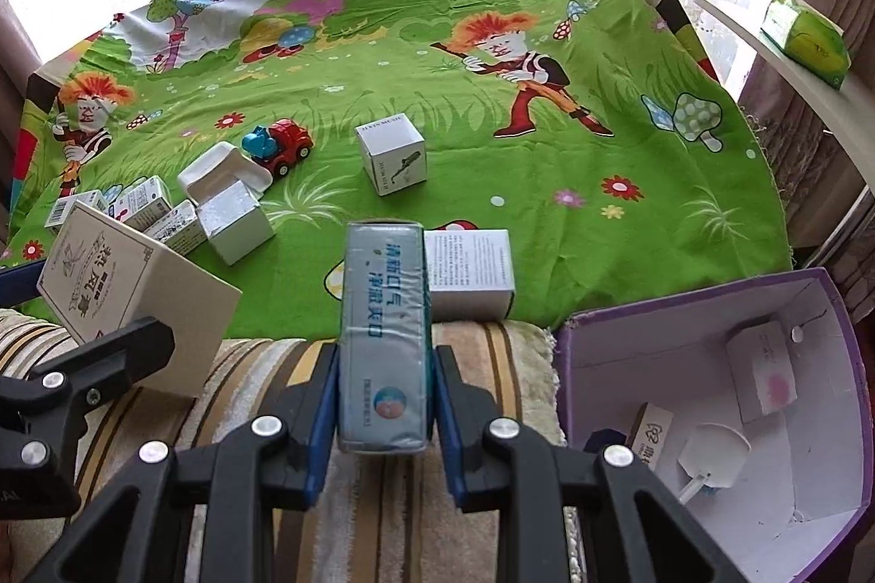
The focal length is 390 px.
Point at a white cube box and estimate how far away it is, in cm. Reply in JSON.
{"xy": [390, 156], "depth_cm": 26.4}
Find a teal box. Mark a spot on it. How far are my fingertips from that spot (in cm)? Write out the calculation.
Where the fingertips would meet: at (391, 359), depth: about 12.9 cm
Teal box: at (382, 333), depth: about 10.7 cm
Ahead = object depth - fingertip depth = 10.7 - 12.9 = -2.2 cm
Right of the fingertips: about -0.3 cm
Down from the fingertips: about -1.4 cm
Straight-line distance = sqrt(ahead^2 + right^2 + down^2) = sqrt((-2.2)^2 + (-0.3)^2 + (-1.4)^2) = 2.6 cm
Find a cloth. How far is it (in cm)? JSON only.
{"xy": [569, 214], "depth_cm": 25.3}
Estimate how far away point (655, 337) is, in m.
0.230
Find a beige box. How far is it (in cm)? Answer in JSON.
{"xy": [132, 290], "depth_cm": 10.9}
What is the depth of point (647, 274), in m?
0.215
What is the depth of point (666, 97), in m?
0.291
